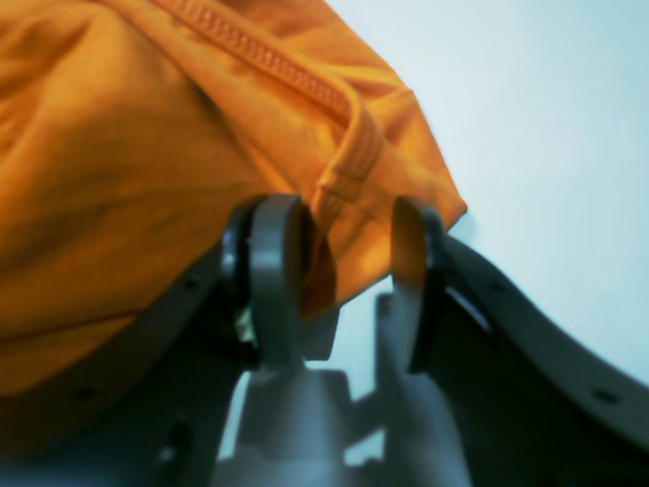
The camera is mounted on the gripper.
Measured from the camera, pixel (205, 32) is 10.7 centimeters away.
Measured from the camera, pixel (296, 23) is 11.6 centimeters away.
Measured from the camera, pixel (220, 171) is 10.9 centimeters away.
Measured from the camera, pixel (522, 391) is 6.1 centimeters away.
Measured from the camera, pixel (349, 47) is 11.6 centimeters away.
Measured from the camera, pixel (496, 127) is 12.9 centimeters away.
